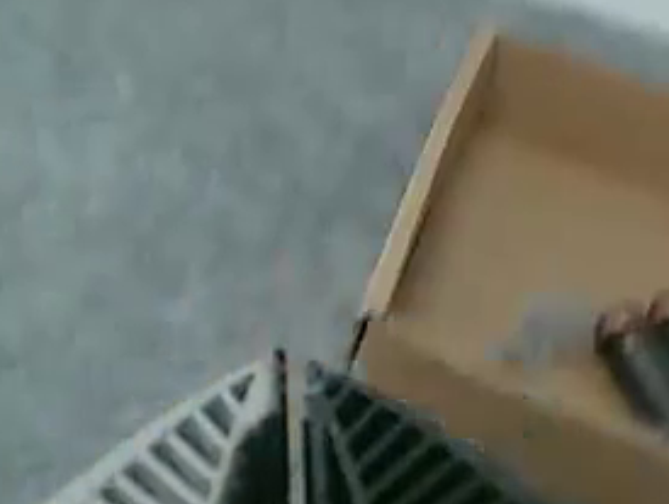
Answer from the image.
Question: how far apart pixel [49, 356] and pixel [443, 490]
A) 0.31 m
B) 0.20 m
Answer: B

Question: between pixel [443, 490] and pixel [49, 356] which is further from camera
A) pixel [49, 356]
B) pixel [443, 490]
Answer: A

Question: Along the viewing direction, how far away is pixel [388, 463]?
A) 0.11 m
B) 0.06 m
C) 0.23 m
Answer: A

